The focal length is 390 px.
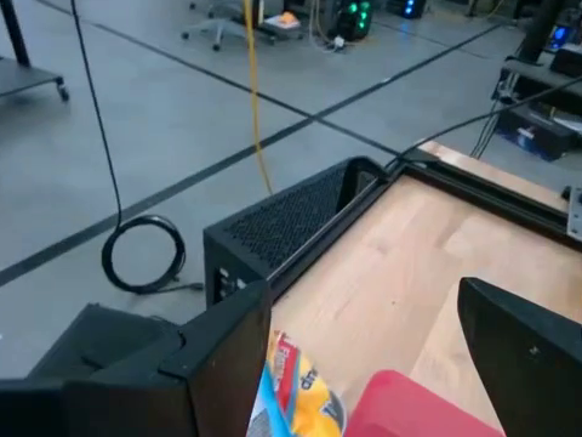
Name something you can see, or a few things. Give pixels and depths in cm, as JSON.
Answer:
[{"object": "bag", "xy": [286, 387], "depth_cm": 22.9}]

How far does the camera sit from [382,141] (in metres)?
2.737

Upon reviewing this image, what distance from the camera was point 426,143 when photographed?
31.63 inches

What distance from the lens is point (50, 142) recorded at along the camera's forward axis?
2.210 metres

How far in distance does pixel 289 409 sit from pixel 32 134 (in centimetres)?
252.8

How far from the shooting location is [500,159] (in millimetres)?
2753

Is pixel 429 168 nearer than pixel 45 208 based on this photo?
Yes

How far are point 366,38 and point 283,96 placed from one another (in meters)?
2.367

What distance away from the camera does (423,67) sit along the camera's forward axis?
4.226m

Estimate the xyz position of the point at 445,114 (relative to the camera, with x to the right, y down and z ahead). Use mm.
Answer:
(1330, -892, 3272)

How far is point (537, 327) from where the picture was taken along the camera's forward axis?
2.73 inches

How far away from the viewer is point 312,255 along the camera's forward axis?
0.492 meters

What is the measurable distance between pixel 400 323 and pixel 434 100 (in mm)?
3522

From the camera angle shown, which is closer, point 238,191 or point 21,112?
point 238,191

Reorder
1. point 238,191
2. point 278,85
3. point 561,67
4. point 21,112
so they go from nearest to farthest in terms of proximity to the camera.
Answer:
1. point 561,67
2. point 238,191
3. point 21,112
4. point 278,85

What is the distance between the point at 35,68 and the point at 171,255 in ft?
5.997

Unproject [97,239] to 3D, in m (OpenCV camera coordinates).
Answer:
(-0.791, 0.088, 1.684)

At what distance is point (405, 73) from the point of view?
4029 mm
